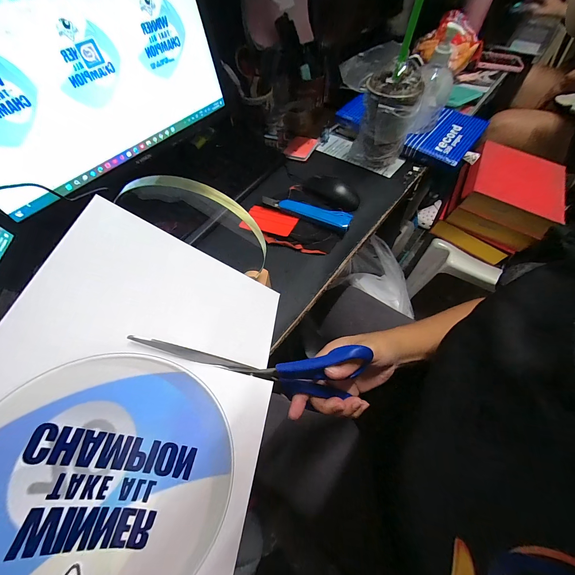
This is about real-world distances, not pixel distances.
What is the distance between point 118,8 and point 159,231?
368mm

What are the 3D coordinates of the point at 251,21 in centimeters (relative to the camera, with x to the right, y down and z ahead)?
(-7.2, -53.5, 54.8)

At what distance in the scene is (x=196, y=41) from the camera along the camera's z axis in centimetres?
47.4

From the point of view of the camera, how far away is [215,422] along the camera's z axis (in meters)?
0.239

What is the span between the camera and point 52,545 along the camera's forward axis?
0.554 ft

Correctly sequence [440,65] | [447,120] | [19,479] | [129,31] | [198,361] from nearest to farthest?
1. [19,479]
2. [198,361]
3. [129,31]
4. [440,65]
5. [447,120]

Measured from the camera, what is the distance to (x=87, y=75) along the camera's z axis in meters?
0.379

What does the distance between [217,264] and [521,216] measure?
76.1 cm

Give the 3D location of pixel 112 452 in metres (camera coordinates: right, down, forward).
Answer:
(-0.131, 0.124, 0.204)

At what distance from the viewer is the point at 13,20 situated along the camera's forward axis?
0.313 m

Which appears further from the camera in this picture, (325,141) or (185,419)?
(325,141)

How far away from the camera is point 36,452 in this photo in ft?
0.571

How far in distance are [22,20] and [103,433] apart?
1.540ft

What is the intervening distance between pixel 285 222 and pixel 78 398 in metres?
0.376

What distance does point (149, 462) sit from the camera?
215 mm

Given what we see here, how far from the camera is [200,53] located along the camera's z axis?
0.489 meters

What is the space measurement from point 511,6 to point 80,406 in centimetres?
181.4

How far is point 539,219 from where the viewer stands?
65.6cm

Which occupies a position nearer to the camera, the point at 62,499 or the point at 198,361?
the point at 62,499

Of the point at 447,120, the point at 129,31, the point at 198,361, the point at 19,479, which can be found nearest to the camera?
the point at 19,479

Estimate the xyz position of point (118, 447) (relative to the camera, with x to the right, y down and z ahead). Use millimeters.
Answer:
(-128, 121, 206)

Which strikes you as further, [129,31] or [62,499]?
[129,31]

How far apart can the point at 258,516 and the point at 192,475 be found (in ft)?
2.151
